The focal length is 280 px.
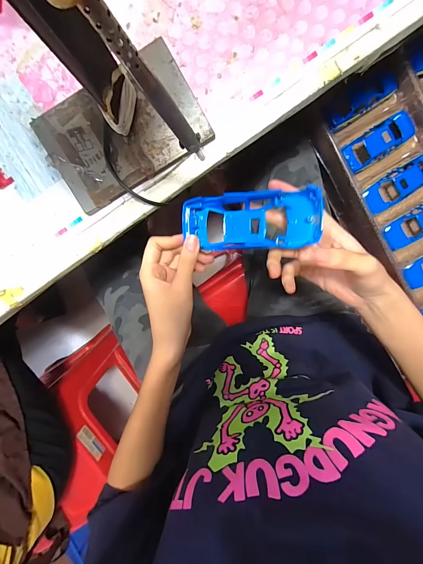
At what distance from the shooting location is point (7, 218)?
0.293m

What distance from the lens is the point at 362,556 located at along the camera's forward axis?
0.155 meters

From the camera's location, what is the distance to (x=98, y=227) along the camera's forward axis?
0.962 ft

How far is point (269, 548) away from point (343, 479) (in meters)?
0.068

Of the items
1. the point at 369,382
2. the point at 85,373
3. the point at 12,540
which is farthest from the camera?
the point at 85,373

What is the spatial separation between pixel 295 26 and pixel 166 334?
31.2 cm

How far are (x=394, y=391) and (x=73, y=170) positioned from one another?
0.446m

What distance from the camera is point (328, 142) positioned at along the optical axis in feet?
1.496

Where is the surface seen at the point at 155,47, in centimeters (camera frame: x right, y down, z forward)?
(-5.1, -21.5, 25.7)

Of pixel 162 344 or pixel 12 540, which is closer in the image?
pixel 162 344

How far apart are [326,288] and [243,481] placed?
18.7 cm

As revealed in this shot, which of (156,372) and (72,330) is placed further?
(72,330)

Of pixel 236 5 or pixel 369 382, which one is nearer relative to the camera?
pixel 236 5

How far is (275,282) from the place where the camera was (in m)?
0.498

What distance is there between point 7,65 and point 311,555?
458 millimetres

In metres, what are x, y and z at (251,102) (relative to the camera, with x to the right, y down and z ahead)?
(0.039, -0.174, 0.271)

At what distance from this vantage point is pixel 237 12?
0.259 meters

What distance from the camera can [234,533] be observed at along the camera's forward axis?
18.6 cm

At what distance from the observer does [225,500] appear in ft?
0.675

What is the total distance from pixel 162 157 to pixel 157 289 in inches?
5.02

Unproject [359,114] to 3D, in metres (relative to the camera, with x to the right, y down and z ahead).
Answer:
(0.242, -0.275, 0.459)

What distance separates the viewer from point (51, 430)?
1.835 feet

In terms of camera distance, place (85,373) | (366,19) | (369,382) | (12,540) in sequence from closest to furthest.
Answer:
(366,19) < (369,382) < (12,540) < (85,373)
